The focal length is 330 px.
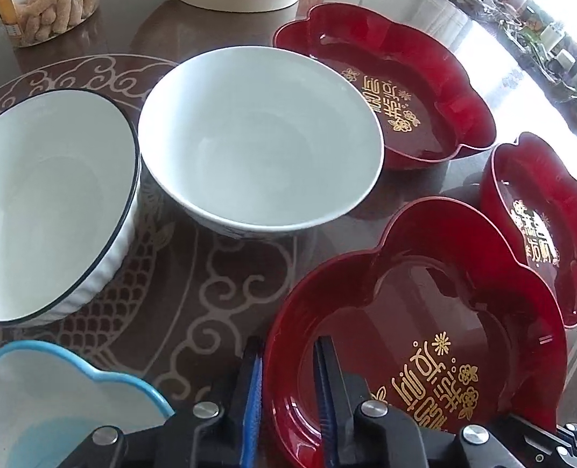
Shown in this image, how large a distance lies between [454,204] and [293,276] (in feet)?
0.305

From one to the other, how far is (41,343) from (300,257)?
134 mm

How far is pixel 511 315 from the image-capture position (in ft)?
0.545

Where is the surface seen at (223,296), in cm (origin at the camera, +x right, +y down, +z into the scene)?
(-3.3, 3.1, 16.3)

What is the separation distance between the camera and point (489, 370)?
161 mm

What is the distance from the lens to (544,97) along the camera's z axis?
373mm

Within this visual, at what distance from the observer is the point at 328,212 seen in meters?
0.135

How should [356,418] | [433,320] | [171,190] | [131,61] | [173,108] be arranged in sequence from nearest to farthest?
[356,418]
[171,190]
[173,108]
[433,320]
[131,61]

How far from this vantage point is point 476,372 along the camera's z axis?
0.522 feet

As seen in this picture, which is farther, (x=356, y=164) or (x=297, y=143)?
(x=297, y=143)

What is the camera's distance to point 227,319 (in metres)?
0.159

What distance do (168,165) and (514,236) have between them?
0.672 feet

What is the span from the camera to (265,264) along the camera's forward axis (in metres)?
0.174

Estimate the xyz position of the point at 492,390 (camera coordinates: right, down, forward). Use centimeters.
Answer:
(12.3, 9.1, 15.5)

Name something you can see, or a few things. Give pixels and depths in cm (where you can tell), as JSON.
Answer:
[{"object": "patterned round table", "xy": [187, 301], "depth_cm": 15.8}, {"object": "black-rimmed white bowl", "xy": [36, 210], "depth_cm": 13.1}, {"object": "plain white bowl", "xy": [257, 140], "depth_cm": 17.6}, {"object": "blue-rimmed scalloped bowl", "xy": [15, 409]}]

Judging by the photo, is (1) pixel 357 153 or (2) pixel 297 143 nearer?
(1) pixel 357 153

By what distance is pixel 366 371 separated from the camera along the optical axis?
0.149 m

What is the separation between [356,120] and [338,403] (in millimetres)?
134
